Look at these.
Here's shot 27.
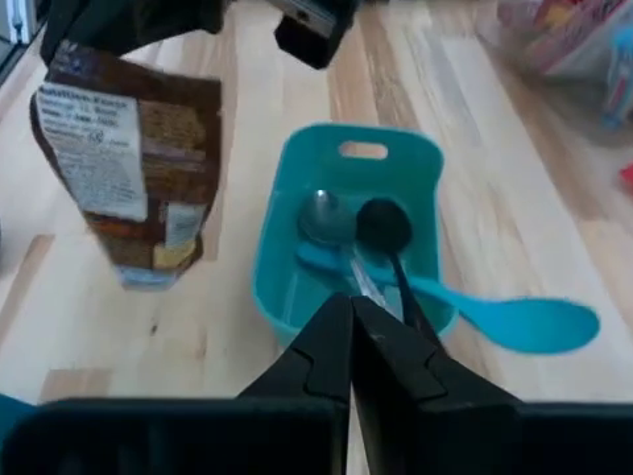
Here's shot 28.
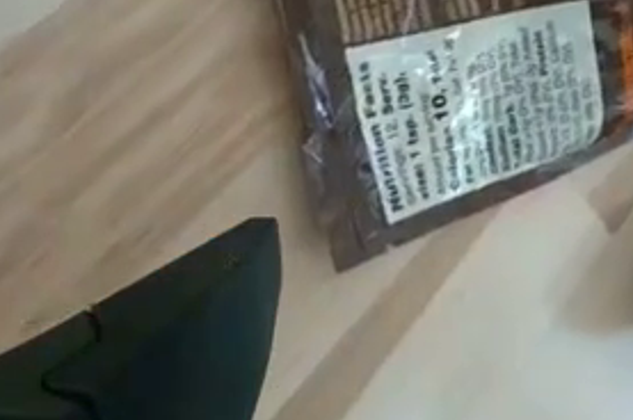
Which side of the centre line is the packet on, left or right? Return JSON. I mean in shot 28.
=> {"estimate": "right"}
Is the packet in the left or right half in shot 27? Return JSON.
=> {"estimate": "left"}
